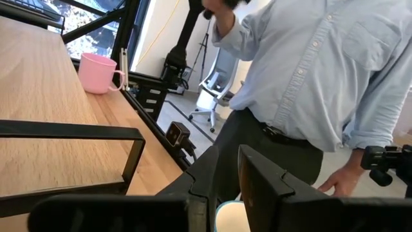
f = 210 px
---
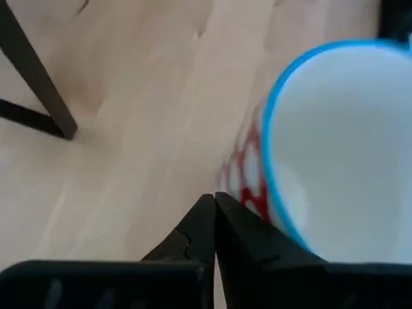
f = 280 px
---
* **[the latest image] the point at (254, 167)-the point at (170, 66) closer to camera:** point at (254, 167)
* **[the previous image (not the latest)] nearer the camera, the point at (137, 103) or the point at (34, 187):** point at (34, 187)
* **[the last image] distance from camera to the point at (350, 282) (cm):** 3.7
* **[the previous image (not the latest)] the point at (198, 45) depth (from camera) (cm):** 349.3
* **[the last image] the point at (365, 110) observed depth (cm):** 12.4
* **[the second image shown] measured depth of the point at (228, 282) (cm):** 8.1
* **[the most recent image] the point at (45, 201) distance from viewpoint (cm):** 15.4
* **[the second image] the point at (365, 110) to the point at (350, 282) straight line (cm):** 10.6
